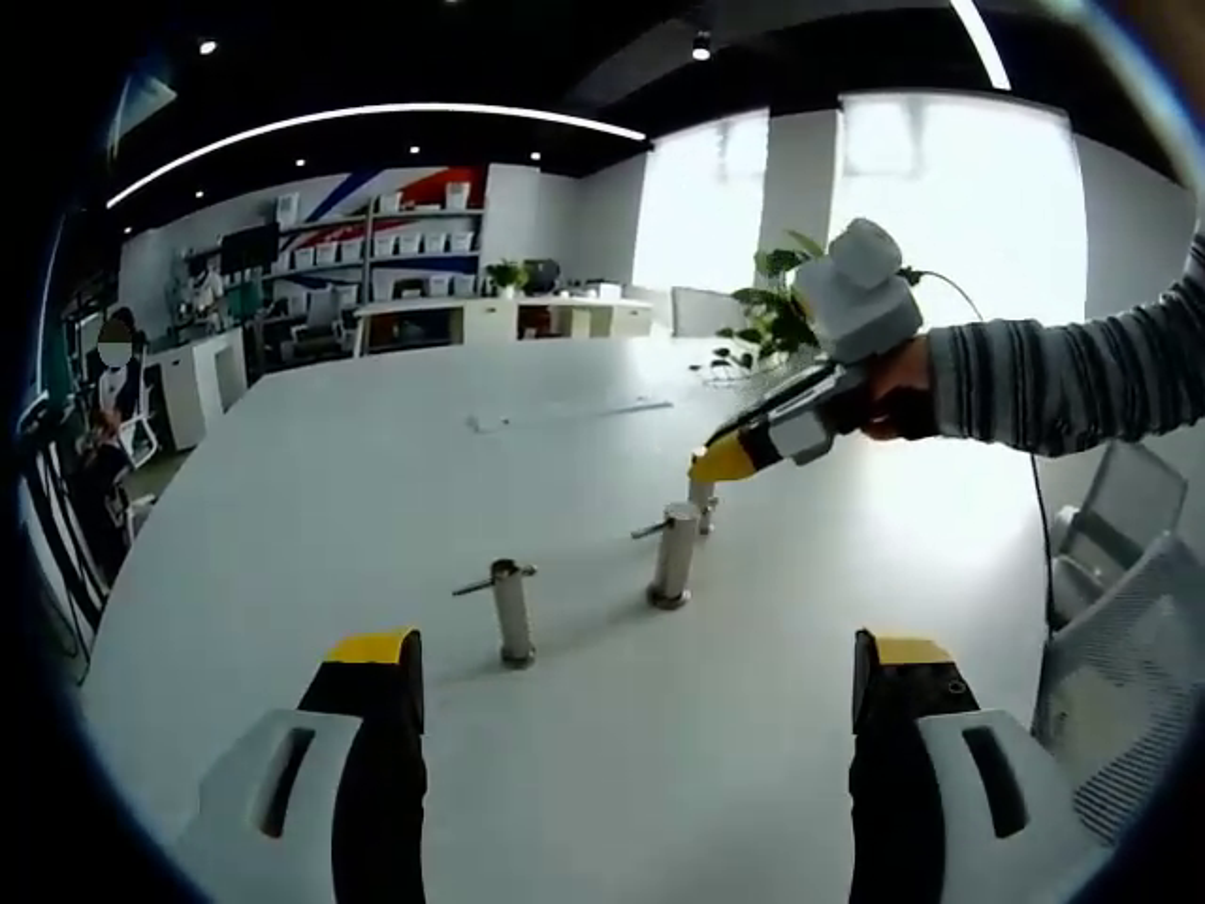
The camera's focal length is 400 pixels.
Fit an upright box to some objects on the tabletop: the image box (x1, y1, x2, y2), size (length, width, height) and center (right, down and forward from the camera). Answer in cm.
metal cylinder: [491, 559, 535, 669]; [1.7, 0.8, 6.3]; [-4.3, 7.9, 17.3] cm

